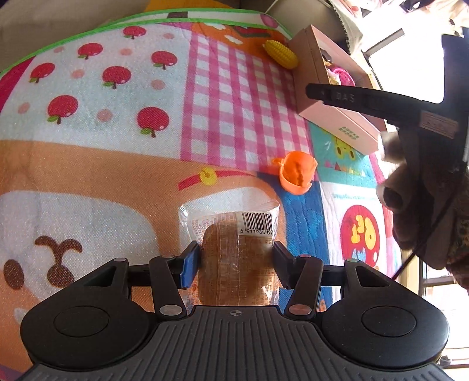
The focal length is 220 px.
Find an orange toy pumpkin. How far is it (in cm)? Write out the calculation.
Pixel: (297, 172)
Edge pixels: (290, 151), (305, 193)
Size in pixels = √((305 - 290)² + (193 - 151)²) = 45 px
True size ≈ 5.2 cm
Depth = focal length · true size / size in pixels = 220 · 5.2 / 45 = 25.4 cm
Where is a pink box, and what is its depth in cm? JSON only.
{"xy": [337, 117], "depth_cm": 28.8}
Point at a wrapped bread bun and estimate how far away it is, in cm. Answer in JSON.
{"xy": [234, 249], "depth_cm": 12.3}
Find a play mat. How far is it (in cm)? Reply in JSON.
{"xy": [117, 152], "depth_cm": 15.9}
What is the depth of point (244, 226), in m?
0.127
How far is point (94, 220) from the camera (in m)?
0.137
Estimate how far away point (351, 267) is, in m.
0.083
